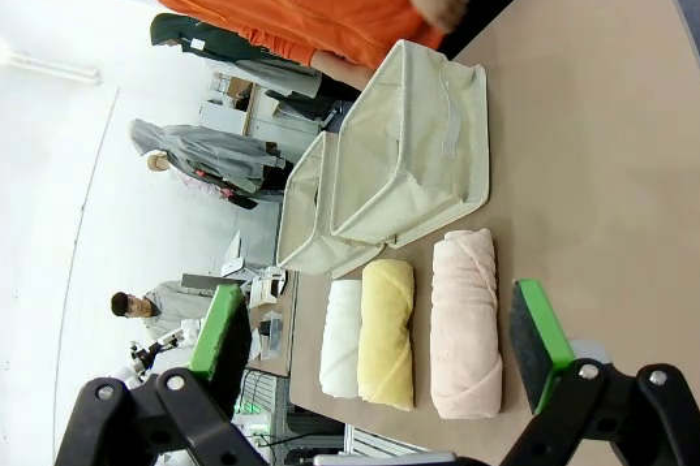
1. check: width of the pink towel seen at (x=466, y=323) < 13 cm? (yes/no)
Yes
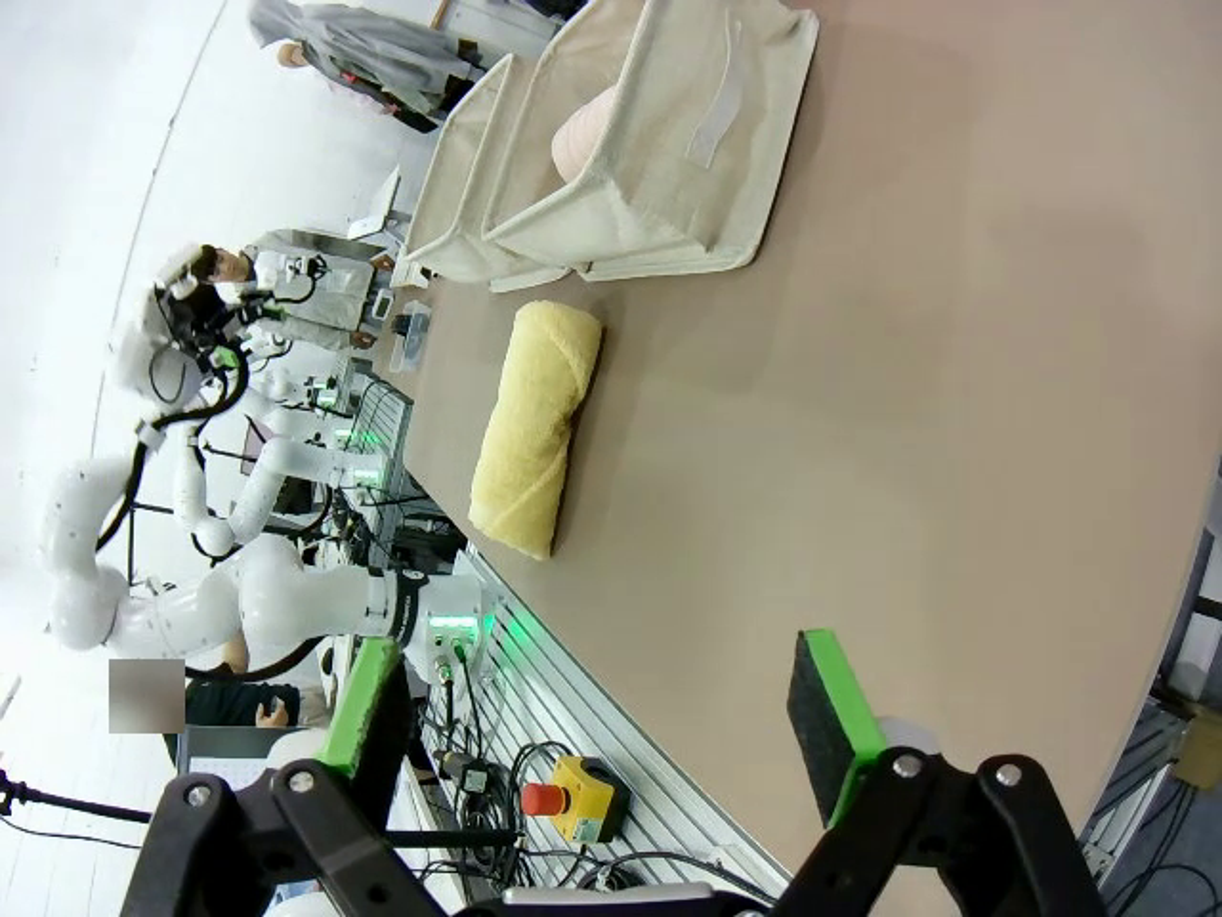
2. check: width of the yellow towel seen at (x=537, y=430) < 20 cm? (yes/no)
Yes
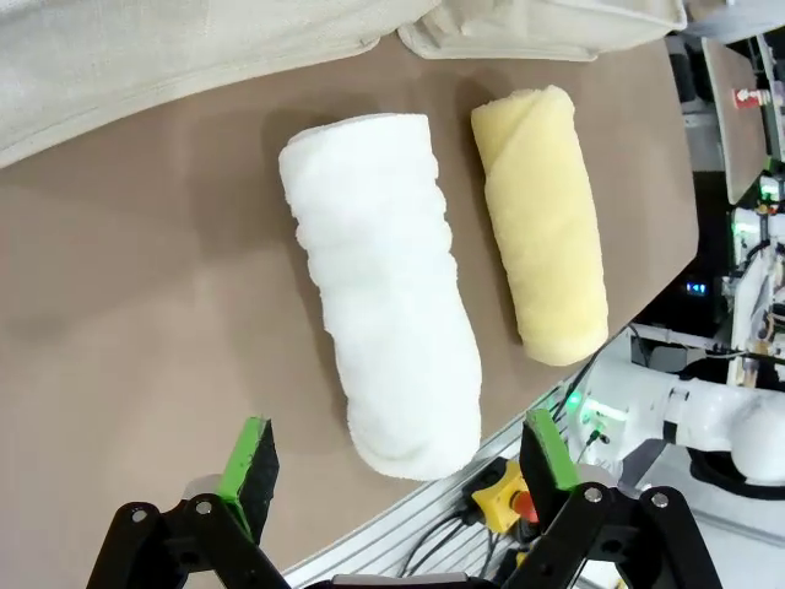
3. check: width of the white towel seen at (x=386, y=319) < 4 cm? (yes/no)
No
